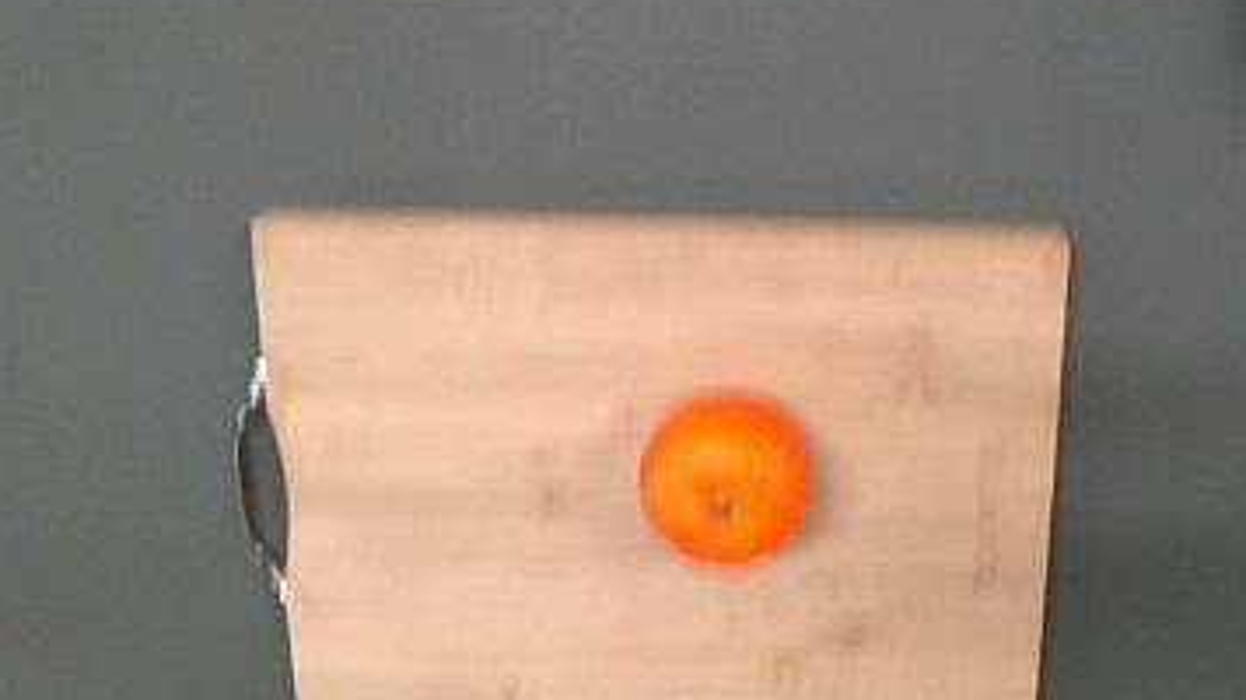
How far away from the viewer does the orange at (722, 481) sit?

Somewhere near 516 mm.

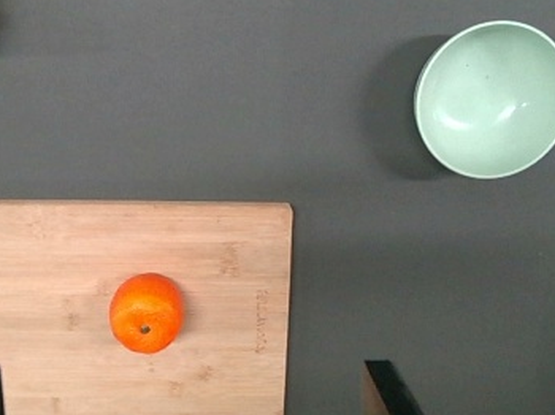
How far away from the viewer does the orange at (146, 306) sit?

Somewhere near 543 mm.

